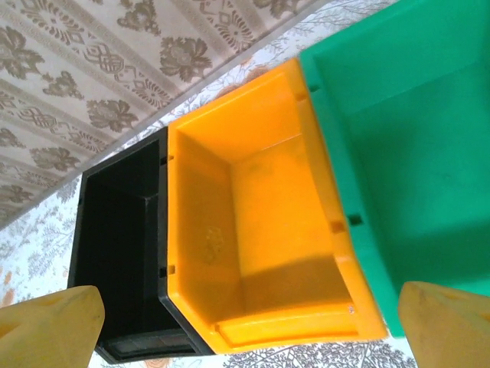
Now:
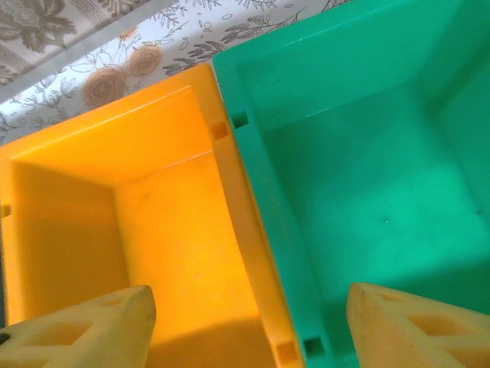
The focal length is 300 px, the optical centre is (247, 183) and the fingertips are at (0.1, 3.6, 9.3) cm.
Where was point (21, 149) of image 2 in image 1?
[181, 122]
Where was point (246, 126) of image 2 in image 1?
[318, 91]
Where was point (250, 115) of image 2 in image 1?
[322, 86]
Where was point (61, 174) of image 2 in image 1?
[200, 144]
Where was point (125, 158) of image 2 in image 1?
[240, 135]
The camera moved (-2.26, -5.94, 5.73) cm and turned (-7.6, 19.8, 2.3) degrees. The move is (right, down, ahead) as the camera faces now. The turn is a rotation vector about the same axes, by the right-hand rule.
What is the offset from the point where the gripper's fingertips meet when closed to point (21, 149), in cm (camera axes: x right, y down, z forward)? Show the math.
Match in image 1: (181, 122)
Lens distortion: small
Without the rotation = (181, 122) rotated by (7.6, -19.8, -2.3) degrees = (48, 71)
Shift in y = 71 - 149 = -78 px
Pixels from centre = 71 - 183 = -112 px
Depth = (focal length * move down - pixels from centre * move ahead) / shift = (300 * (-5.94) - (-112) * 5.73) / (-78) = (-1782 - (-641.76)) / (-78) = -1140.24 / (-78) = 14.6 cm
Right of the camera = (x - centre x) * depth / focal length = (21 - 247) * 14.6 / 300 = -11.0 cm
Down from the camera = (y - centre y) * depth / focal length = (149 - 183) * 14.6 / 300 = -1.7 cm
Offset = (right, down, depth) - fingertips = (-11.0, -1.7, 14.6) - (0.1, 3.6, 9.3) = (-11.1, -5.3, 5.3) cm
Would closing now pinch that exact spot? no
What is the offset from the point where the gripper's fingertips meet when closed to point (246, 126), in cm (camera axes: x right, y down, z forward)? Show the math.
Match in image 1: (318, 91)
Lens distortion: small
Without the rotation = (318, 91) rotated by (7.6, -19.8, -2.3) degrees = (209, 47)
Shift in y = 47 - 126 = -79 px
Pixels from centre = 47 - 183 = -136 px
Depth = (focal length * move down - pixels from centre * move ahead) / shift = (300 * (-5.94) - (-136) * 5.73) / (-79) = (-1782 - (-779.28)) / (-79) = -1002.72 / (-79) = 12.7 cm
Right of the camera = (x - centre x) * depth / focal length = (246 - 247) * 12.7 / 300 = 0.0 cm
Down from the camera = (y - centre y) * depth / focal length = (126 - 183) * 12.7 / 300 = -2.4 cm
Offset = (right, down, depth) - fingertips = (0.0, -2.4, 12.7) - (0.1, 3.6, 9.3) = (-0.1, -6.0, 3.4) cm
Would closing now pinch that exact spot? no
